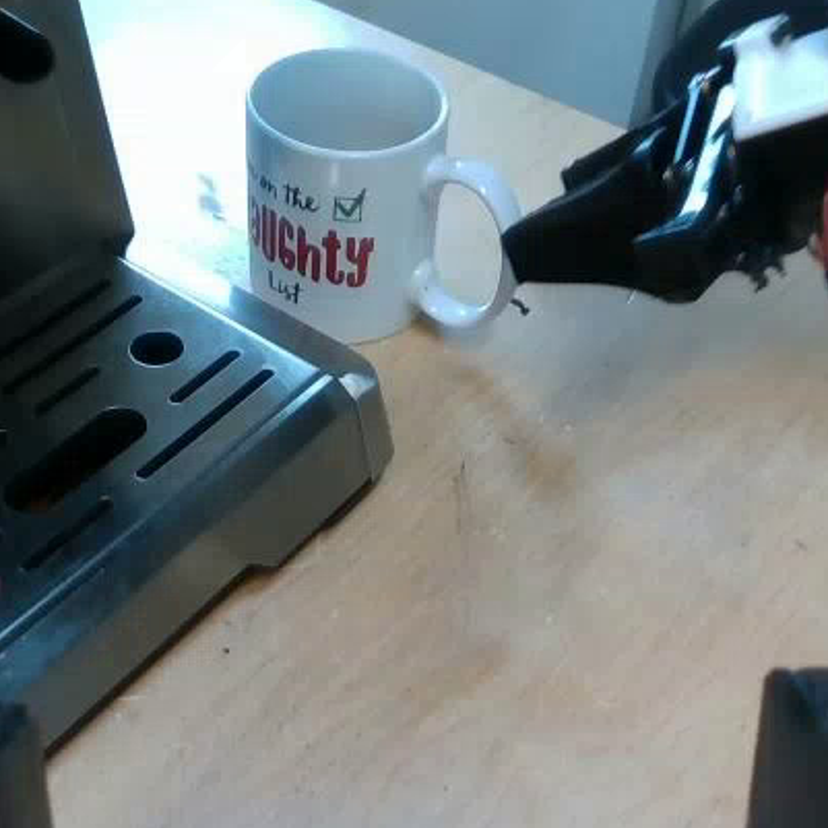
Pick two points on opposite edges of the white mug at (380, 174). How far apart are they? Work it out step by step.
Real span ≈ 11.7 cm
Endpoints: (380, 50), (380, 337)
Span in pixels = 337 - 50 = 287 px
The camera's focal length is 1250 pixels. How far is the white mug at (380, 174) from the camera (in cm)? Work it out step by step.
Depth = focal length * real span / span in pixels = 1250 * 11.7 / 287 = 51.0 cm
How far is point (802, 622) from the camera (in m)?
0.448
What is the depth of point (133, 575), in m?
0.379
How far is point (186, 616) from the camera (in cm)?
40.2
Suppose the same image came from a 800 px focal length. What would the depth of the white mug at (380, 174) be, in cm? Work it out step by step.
Depth = focal length * real span / span in pixels = 800 * 11.7 / 287 = 32.6 cm
